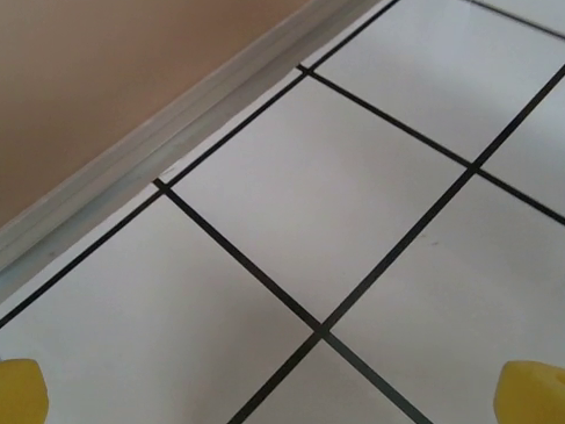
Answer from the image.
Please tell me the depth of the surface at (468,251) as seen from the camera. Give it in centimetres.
18.5 cm
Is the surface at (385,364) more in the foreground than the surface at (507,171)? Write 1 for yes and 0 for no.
1
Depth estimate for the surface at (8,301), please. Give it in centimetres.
19.2 cm
